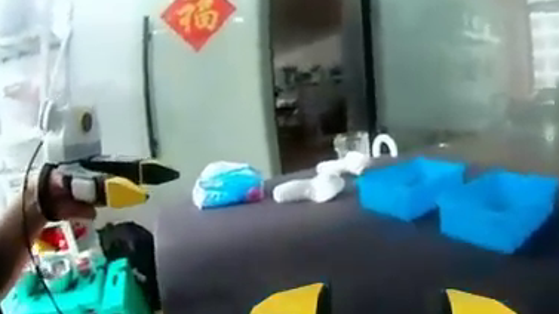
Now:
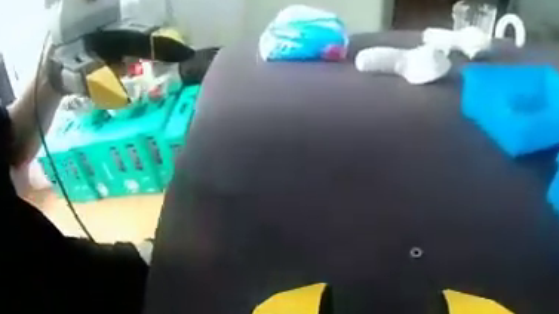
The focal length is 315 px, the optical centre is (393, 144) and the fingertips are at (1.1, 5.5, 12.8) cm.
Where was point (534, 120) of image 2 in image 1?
[415, 188]
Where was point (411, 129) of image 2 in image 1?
[331, 227]
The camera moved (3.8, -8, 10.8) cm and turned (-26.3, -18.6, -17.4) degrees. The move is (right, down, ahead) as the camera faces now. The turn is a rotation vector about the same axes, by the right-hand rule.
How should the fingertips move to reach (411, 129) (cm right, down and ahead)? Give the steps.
In image 1: (331, 227)
Lens distortion: too large to triangulate
Depth by eye ~ 35.0 cm
Right of the camera = (x - centre x) * depth / focal length = (411 - 393) * 35.0 / 315 = 2.0 cm
Down from the camera = (y - centre y) * depth / focal length = (129 - 144) * 35.0 / 315 = -1.7 cm
Offset = (right, down, depth) - fingertips = (2.0, -1.7, 35.0) - (1.1, 5.5, 12.8) = (0.9, -7.2, 22.2) cm
Would closing now pinch that exact spot? no
